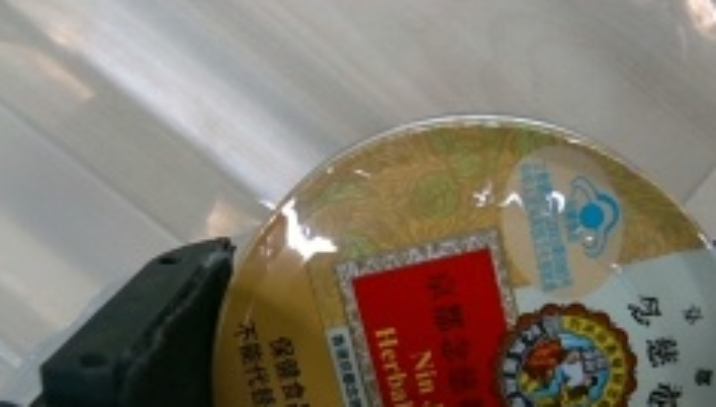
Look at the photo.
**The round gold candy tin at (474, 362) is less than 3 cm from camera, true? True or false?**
false

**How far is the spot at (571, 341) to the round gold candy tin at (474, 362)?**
1.1 cm

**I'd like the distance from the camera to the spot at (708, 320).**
7.3 cm

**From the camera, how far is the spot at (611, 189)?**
7.2 cm

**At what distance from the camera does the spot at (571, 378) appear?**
7.2 cm

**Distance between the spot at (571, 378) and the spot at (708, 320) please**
1.8 cm

